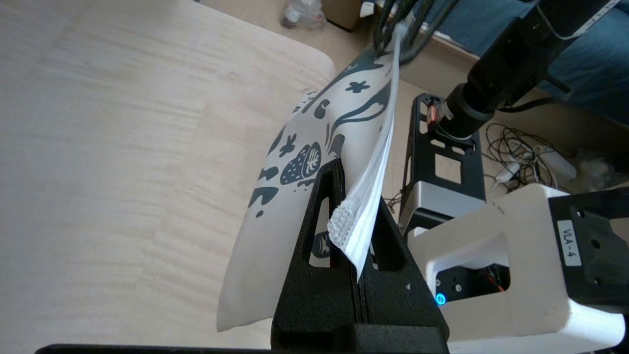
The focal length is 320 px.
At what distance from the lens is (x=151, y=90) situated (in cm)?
28.8

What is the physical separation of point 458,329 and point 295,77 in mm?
331

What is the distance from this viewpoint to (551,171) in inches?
65.24

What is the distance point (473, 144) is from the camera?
623 mm

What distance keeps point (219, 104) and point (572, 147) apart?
2087mm

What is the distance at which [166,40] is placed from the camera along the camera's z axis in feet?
1.042

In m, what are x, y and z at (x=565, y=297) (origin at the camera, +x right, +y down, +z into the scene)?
(0.202, 0.093, 0.255)

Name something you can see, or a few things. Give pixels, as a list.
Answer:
- ribbed zip strip (366, 206)

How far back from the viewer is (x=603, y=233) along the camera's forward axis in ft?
0.873

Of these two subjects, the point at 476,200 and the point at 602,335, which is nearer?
the point at 602,335

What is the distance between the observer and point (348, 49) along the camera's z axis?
1.561 metres

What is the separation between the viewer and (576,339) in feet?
0.848

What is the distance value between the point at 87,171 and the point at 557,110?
1.920m

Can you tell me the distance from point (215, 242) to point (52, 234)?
107 millimetres

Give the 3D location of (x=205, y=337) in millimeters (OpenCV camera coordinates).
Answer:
(-75, 107, 219)

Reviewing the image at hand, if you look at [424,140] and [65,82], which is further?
[424,140]

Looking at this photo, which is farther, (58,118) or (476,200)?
(476,200)

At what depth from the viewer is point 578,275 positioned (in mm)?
253
